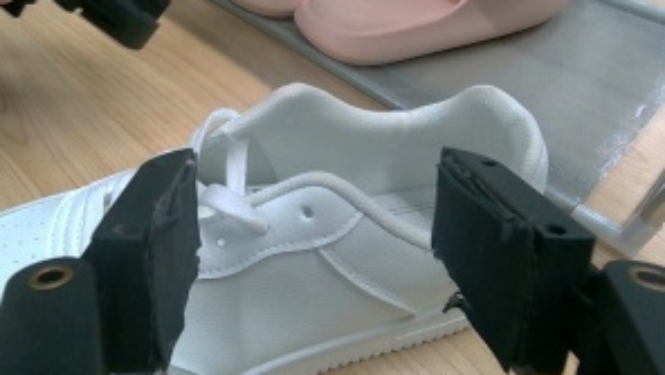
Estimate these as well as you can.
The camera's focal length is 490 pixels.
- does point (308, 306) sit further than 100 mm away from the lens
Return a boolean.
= true
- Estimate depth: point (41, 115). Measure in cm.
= 31.4
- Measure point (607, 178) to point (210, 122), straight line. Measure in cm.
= 25.2
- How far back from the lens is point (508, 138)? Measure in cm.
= 19.9
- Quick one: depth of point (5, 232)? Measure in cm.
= 18.9
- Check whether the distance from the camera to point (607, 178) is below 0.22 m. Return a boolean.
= false
